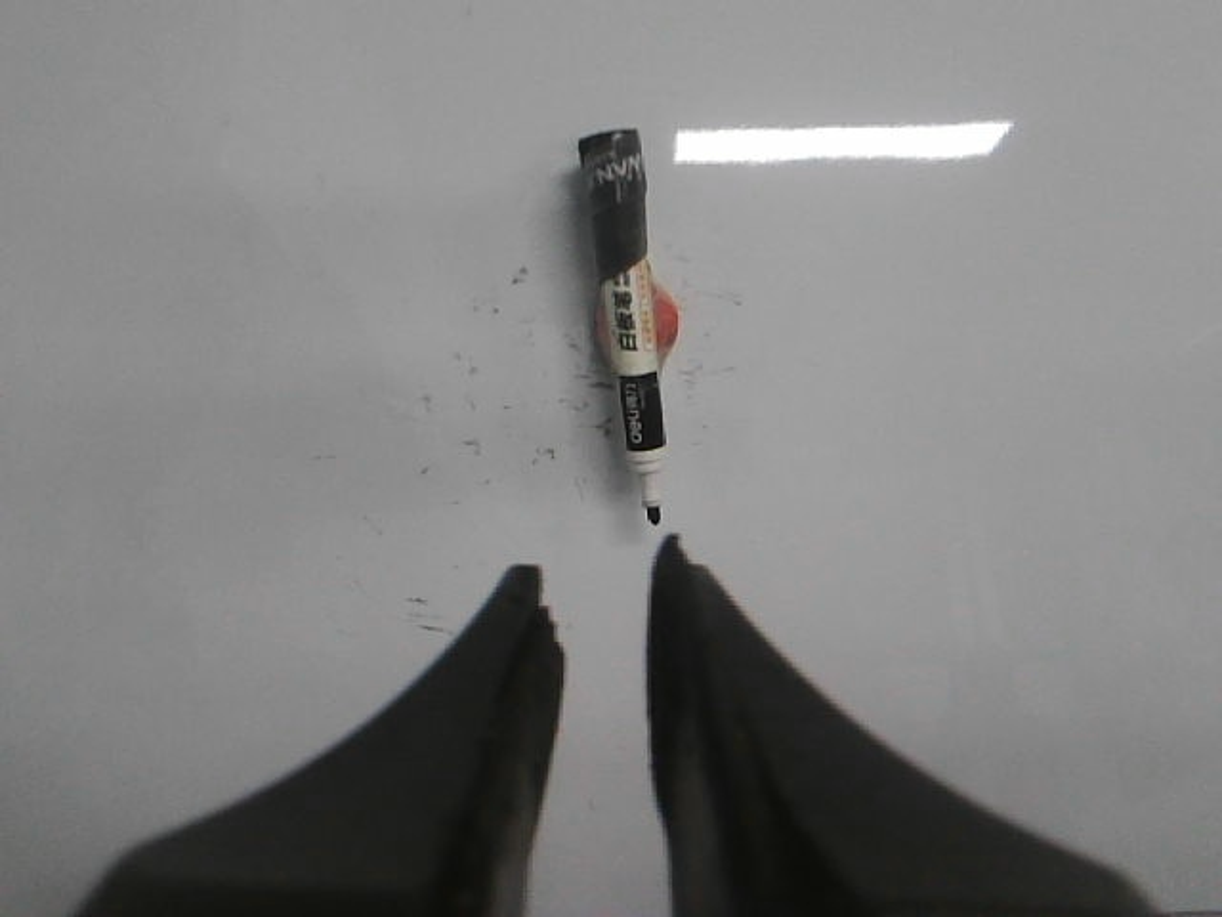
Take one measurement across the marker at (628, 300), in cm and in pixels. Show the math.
Physical size ≈ 13.6 cm
Opposite edges: (607, 133), (656, 523)
Size in pixels = √((656 - 607)² + (523 - 133)²) = 393 px
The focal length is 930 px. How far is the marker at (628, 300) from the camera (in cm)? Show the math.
Depth = focal length · physical size / size in pixels = 930 · 13.6 / 393 = 32.2 cm
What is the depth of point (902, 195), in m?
0.33
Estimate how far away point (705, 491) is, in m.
0.36
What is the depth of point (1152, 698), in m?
0.38
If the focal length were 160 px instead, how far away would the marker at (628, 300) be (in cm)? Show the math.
Depth = focal length · physical size / size in pixels = 160 · 13.6 / 393 = 5.5 cm
